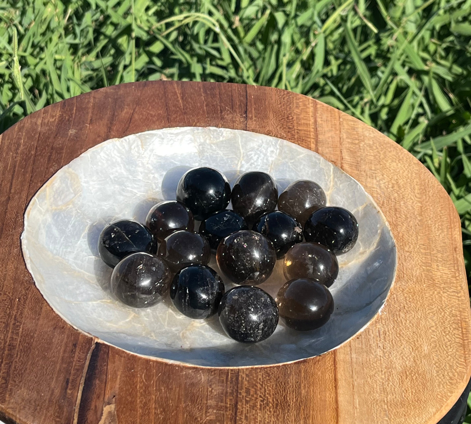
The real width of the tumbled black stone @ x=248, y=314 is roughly 2 cm.
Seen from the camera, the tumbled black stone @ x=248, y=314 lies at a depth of 31 cm.
